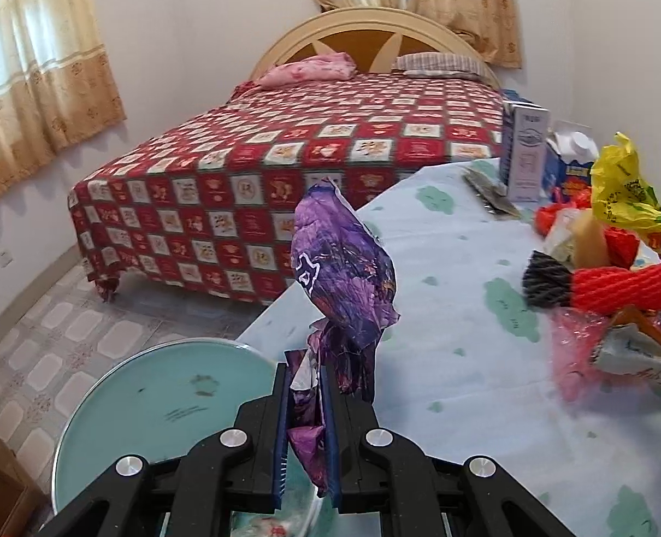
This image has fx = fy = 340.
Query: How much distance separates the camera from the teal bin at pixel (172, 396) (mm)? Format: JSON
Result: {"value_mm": 287}
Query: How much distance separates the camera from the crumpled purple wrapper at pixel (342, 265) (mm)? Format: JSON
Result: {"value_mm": 150}
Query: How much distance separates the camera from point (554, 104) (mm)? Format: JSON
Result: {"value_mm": 1930}
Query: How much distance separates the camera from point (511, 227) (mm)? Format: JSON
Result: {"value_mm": 345}
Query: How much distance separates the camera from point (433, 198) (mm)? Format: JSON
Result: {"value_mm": 402}
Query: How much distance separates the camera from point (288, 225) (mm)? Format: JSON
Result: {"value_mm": 791}
